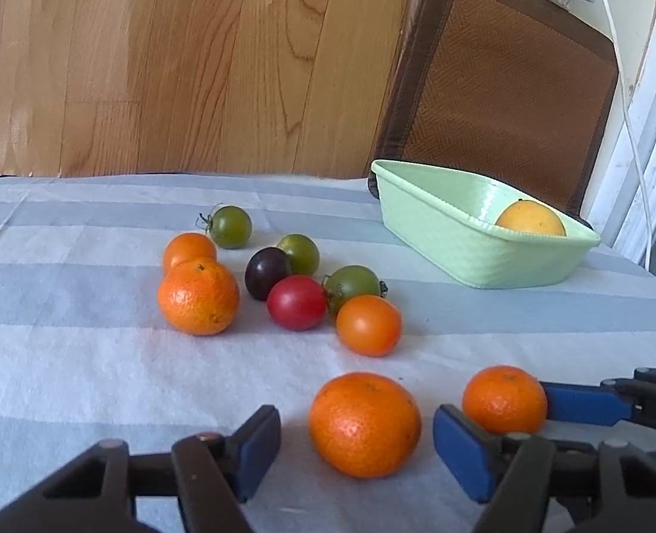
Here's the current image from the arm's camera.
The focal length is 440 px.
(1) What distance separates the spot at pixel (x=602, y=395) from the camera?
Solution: 165 millimeters
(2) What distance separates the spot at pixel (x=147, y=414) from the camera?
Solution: 156 millimeters
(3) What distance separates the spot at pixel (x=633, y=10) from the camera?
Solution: 500 millimeters
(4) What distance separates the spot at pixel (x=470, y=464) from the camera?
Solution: 107 millimeters
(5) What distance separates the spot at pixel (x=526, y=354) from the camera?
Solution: 245 millimeters
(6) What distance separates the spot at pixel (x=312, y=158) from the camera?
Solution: 508 millimeters
